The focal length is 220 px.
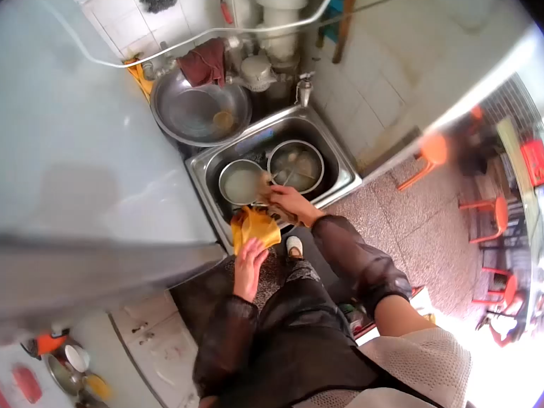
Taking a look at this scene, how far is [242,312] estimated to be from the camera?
0.397 metres

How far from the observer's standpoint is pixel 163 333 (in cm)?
84.9

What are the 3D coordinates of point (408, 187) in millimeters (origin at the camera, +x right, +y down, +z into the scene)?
(1039, -129, 1408)

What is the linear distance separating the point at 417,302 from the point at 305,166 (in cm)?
85.7

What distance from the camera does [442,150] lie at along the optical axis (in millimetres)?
964

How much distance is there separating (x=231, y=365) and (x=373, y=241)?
4.145 feet

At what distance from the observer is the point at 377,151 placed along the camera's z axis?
537mm

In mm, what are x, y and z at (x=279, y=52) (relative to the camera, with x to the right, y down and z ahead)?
(28, -426, 500)

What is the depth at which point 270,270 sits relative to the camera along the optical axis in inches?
51.92

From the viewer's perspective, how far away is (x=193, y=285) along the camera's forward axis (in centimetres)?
123.1

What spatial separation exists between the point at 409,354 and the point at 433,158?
1.255 m

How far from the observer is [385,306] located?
294mm

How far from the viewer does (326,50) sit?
0.487 m

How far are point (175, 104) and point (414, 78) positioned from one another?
739mm

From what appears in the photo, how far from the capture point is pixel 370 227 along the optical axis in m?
1.359

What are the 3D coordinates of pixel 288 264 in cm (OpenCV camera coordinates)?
(9.8, 35.9, 125.0)
